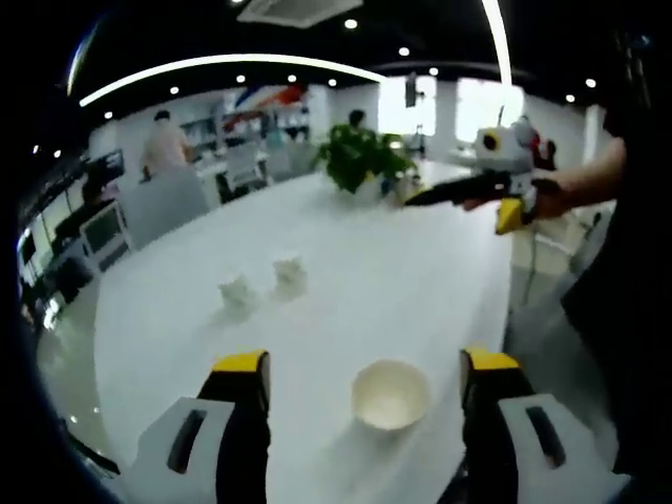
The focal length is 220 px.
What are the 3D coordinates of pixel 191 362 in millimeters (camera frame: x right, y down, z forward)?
(-294, 182, 276)

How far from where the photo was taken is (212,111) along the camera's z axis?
10.803 feet

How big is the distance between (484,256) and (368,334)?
1.285 ft

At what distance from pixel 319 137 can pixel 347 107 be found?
1187mm

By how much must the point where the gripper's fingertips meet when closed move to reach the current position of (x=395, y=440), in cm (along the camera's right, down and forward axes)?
(4.6, 17.3, 8.1)

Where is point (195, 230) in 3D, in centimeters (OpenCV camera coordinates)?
(-67.2, -11.5, 73.1)

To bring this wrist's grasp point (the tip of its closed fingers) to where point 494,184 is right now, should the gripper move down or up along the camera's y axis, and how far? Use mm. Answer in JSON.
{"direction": "up", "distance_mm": 153}

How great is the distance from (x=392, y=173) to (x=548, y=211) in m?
0.598

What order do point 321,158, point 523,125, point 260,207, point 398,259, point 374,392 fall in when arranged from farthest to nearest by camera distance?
point 260,207
point 321,158
point 398,259
point 523,125
point 374,392

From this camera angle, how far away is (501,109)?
6.593 feet

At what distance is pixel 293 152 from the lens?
2.716 metres

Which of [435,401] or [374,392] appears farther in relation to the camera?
[435,401]

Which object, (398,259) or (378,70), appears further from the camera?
(378,70)

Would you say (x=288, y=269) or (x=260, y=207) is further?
(x=260, y=207)

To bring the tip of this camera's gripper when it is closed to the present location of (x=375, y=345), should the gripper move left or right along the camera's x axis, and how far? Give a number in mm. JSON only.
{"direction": "right", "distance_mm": 27}

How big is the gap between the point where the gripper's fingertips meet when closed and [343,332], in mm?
245

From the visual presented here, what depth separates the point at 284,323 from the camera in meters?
0.370

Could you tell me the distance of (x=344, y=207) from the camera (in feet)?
2.710

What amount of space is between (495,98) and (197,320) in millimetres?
5916

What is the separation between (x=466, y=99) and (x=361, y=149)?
17.126 ft

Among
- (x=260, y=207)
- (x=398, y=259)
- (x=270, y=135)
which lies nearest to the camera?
(x=398, y=259)

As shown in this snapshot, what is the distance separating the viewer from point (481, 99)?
360.2cm

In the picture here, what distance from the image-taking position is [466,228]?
2.218 feet

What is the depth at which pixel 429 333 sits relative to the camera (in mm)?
348

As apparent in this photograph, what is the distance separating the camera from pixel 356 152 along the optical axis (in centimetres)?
67.6

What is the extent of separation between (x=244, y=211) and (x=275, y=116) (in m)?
3.355

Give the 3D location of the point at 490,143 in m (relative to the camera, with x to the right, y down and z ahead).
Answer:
(0.172, -0.151, 0.228)
